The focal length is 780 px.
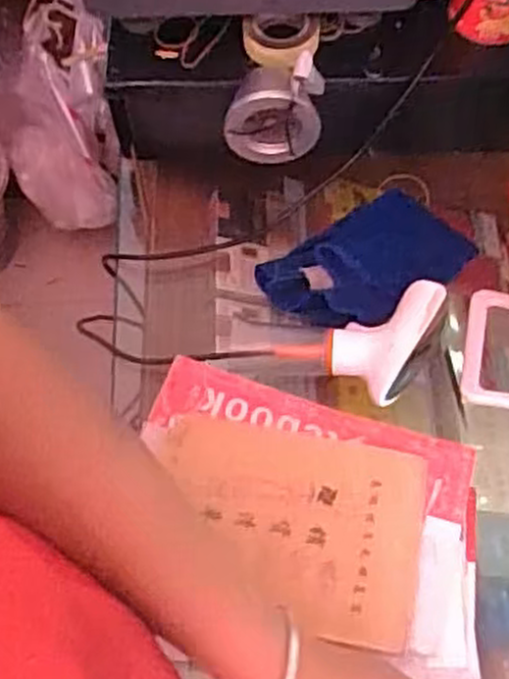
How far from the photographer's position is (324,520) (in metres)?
0.511

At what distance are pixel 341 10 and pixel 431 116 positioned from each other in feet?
0.423

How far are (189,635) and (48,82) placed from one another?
1.296m

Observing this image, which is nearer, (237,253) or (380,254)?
(380,254)

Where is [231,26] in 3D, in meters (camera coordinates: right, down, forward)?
(-0.018, -0.251, 0.632)

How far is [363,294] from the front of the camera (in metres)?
0.609

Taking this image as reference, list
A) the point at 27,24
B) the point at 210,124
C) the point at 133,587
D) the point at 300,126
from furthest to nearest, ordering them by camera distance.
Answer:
the point at 27,24
the point at 210,124
the point at 300,126
the point at 133,587

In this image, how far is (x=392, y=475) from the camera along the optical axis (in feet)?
1.712

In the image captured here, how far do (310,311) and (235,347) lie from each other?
7.0cm

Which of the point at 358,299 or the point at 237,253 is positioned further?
the point at 237,253

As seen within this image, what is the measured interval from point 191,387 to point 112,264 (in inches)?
7.67

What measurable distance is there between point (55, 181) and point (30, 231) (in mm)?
170

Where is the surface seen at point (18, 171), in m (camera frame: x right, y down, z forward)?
(-0.473, -0.337, 1.577)

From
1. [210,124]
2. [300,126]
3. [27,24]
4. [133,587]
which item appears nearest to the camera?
[133,587]

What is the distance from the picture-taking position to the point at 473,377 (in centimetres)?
59.9

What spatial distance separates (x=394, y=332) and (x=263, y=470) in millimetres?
138

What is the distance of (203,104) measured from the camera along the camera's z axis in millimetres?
630

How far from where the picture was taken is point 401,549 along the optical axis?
50.5cm

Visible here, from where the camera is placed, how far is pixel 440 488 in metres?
0.524

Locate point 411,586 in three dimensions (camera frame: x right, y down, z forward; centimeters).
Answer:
(10.0, 15.7, 49.8)

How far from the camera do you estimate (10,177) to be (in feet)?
5.242

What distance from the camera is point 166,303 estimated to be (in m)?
0.711

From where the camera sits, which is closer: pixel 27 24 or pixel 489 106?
pixel 489 106
